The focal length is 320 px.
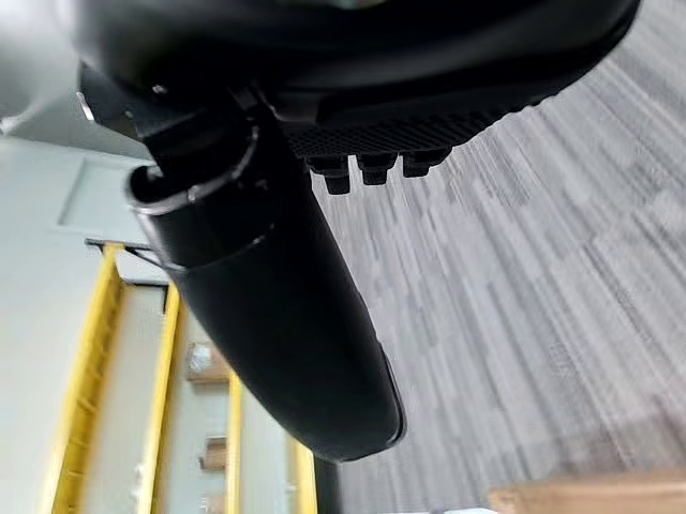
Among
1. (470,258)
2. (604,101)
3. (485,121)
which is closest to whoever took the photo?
(485,121)

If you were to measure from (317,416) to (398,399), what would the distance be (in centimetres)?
2.8

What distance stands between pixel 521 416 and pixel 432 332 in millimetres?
375

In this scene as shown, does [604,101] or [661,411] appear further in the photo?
[604,101]

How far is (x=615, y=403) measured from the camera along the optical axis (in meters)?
0.574

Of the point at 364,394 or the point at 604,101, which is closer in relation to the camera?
the point at 364,394

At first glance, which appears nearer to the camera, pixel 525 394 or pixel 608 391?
pixel 608 391

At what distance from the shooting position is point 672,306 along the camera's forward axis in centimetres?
51.0

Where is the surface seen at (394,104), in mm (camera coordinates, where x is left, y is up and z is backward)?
(-11, 31, -60)

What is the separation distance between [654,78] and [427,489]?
1204mm

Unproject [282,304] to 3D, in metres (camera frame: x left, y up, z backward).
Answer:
(0.011, -0.007, -0.062)

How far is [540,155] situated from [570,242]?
0.745 ft

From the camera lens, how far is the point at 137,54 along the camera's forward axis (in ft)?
0.155

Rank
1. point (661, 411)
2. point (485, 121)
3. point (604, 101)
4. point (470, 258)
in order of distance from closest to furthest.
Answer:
point (485, 121) → point (661, 411) → point (604, 101) → point (470, 258)

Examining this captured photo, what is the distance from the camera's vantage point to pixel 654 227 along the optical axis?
54.0 centimetres

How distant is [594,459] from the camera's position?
1.964 ft

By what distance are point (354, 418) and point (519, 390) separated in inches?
33.35

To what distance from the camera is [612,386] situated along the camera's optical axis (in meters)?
0.582

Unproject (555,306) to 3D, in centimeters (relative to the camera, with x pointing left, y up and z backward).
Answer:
(-47.7, -8.1, -69.6)

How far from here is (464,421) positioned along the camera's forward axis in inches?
36.37

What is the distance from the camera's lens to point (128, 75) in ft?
0.163

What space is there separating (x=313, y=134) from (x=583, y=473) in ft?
2.760

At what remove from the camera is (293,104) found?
0.200ft
